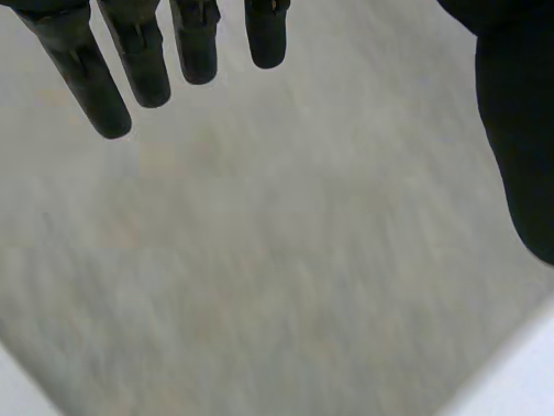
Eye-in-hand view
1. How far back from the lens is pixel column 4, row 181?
500 millimeters
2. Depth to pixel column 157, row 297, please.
484 millimeters
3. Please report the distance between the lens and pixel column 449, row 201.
509 millimeters
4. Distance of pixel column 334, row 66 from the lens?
530 millimeters
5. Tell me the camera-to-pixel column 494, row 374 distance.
463 millimeters
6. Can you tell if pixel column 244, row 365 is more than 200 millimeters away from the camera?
Yes
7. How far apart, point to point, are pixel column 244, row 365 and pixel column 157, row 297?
125 millimeters
